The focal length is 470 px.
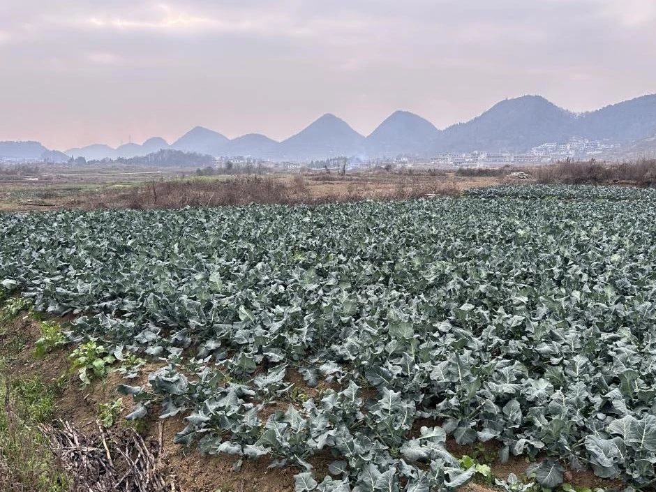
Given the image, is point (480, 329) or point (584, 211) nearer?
point (480, 329)

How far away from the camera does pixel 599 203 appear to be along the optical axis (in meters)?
20.9

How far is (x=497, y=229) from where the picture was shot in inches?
492

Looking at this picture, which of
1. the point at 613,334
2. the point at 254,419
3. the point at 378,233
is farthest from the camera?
the point at 378,233

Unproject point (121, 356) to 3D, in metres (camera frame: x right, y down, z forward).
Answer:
(-2.33, 1.26, 5.55)

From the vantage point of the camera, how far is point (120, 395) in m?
5.06

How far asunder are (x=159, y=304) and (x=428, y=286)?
405 cm

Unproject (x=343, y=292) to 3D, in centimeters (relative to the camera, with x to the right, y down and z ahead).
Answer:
(21, 62, 630)

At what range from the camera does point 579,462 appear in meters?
3.18

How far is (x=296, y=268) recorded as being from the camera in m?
7.95

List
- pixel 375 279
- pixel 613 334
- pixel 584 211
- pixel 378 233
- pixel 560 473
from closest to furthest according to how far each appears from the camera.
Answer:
pixel 560 473 → pixel 613 334 → pixel 375 279 → pixel 378 233 → pixel 584 211

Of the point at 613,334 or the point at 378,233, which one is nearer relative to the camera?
the point at 613,334

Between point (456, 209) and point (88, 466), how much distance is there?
1633 centimetres

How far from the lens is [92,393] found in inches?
213

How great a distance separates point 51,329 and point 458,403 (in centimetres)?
580

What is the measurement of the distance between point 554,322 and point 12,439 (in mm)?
5420

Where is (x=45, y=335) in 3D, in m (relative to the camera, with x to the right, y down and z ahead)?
(-3.91, 1.24, 6.86)

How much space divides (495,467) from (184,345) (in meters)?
3.85

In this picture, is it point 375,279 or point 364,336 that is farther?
point 375,279

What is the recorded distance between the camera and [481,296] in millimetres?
6597

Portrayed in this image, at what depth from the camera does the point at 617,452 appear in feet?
9.69

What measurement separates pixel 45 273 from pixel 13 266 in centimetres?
107

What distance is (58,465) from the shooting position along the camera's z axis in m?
4.09
